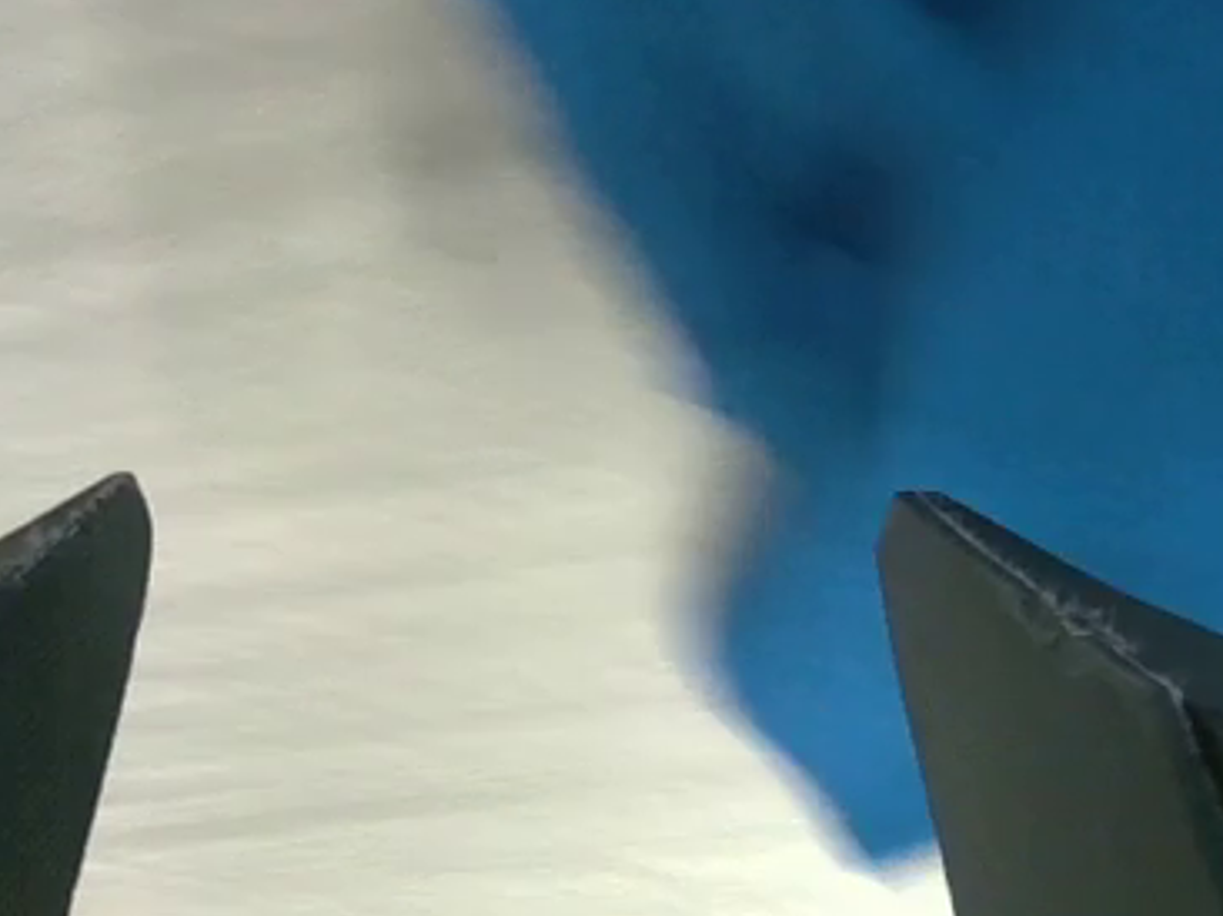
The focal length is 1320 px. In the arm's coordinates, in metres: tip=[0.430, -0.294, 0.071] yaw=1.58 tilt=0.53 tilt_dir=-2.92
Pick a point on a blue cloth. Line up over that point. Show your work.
Blue cloth: pixel (1067, 18)
Spot straight below the gripper: (568, 352)
Offset right in the image ≈ 0.062 m
Offset up in the image ≈ 0.051 m
Image right, in the arm's axes = (cos(yaw), sin(yaw)) = (cos(1.58), sin(1.58)) = (-0.009, 1.000)
Image up, in the arm's axes = (-sin(yaw), cos(yaw)) = (-1.000, -0.009)
Move = offset right × image right + offset up × image up = 0.062 × (-0.009, 1.000) + 0.051 × (-1.000, -0.009) = (-0.052, 0.062) m
Target = tip + move = (0.430, -0.294) + (-0.052, 0.062) = (0.378, -0.232) m
Length of the move = √((-0.052)² + 0.062²) = 0.081 m
Lined up to begin with (within 0.02 m)? 0.081 ≥ 0.02, so no
